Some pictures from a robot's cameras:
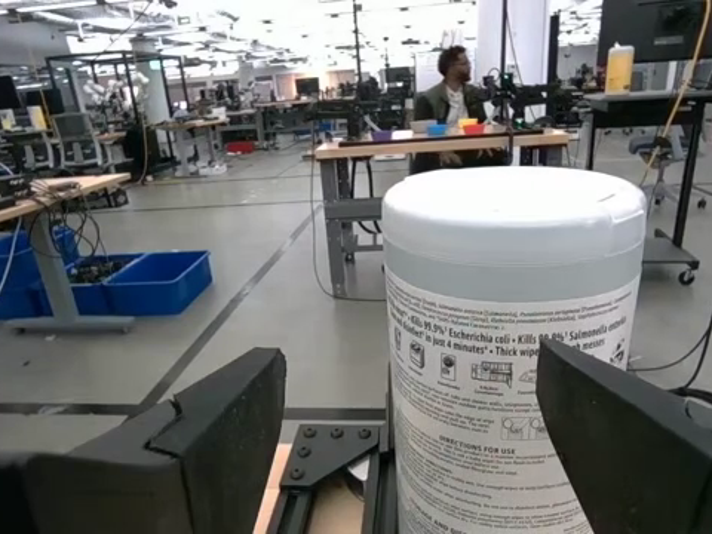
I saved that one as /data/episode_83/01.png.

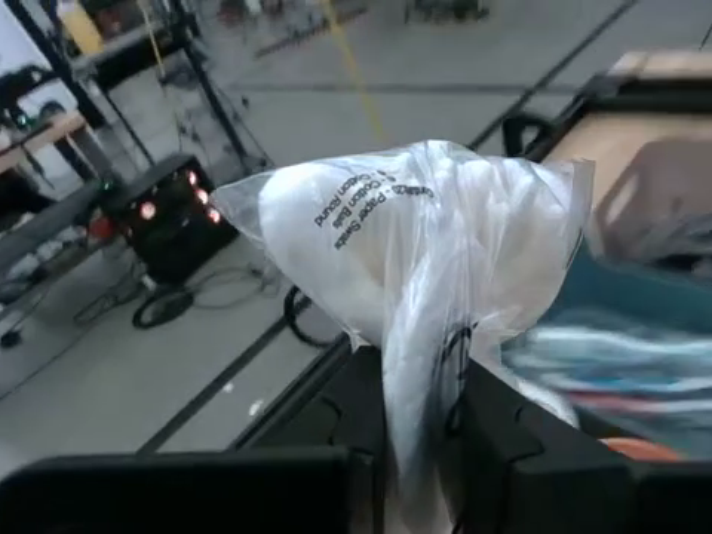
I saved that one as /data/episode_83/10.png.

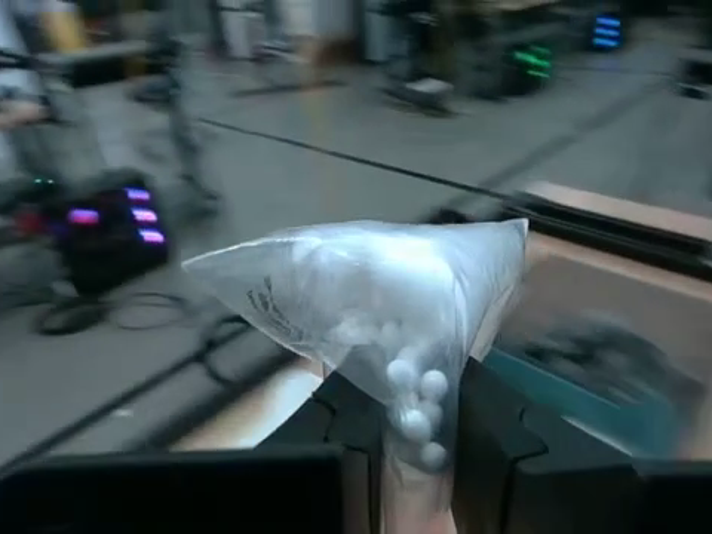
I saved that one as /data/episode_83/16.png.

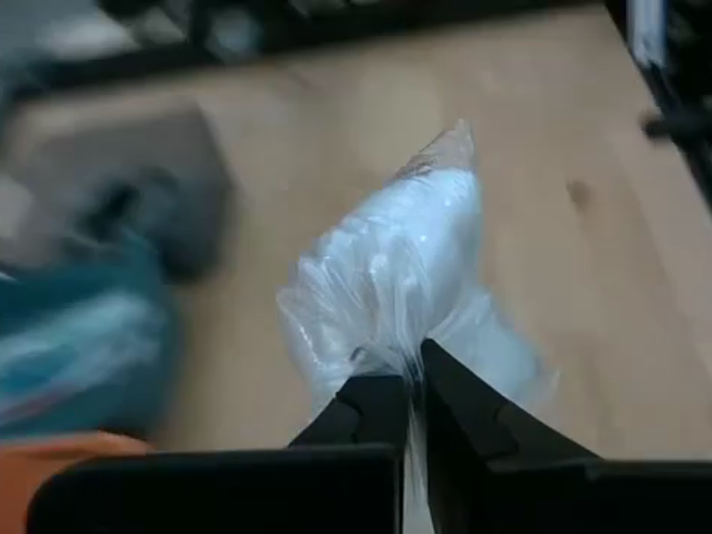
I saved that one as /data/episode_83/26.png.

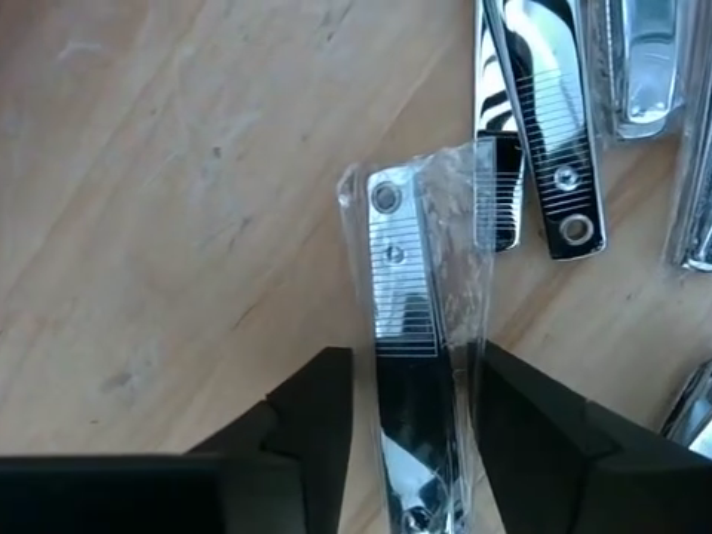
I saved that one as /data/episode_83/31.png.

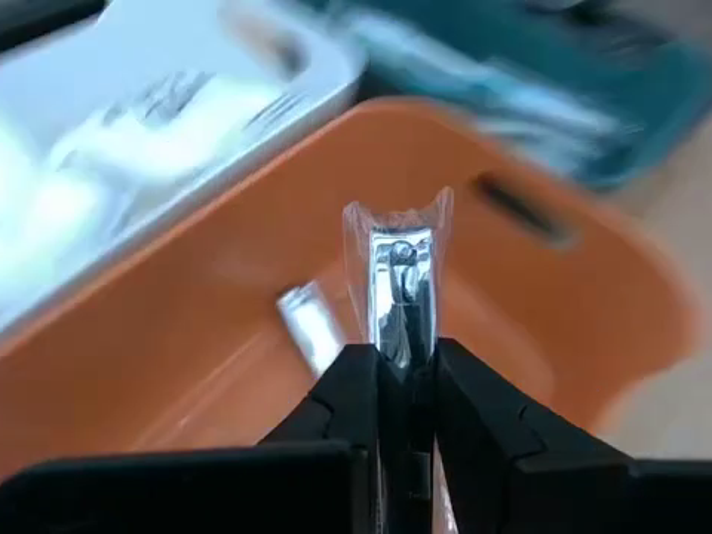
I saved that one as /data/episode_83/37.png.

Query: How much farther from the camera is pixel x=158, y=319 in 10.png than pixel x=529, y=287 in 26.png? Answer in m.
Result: 1.81 m
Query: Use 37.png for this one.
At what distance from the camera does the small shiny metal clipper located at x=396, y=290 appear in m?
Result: Approx. 0.10 m
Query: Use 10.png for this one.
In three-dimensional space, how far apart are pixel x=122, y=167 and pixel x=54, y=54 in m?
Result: Approx. 0.55 m
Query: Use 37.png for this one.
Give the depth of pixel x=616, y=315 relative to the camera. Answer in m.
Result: Approx. 0.18 m
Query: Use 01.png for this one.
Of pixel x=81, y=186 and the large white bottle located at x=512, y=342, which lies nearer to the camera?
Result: The large white bottle located at x=512, y=342
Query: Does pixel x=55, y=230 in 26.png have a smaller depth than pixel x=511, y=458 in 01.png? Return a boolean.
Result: False
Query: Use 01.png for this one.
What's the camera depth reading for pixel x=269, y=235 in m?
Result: Approx. 3.68 m
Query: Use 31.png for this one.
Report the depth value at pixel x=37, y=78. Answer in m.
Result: Approx. 0.10 m
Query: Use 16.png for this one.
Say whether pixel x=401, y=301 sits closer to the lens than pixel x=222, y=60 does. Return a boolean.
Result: True
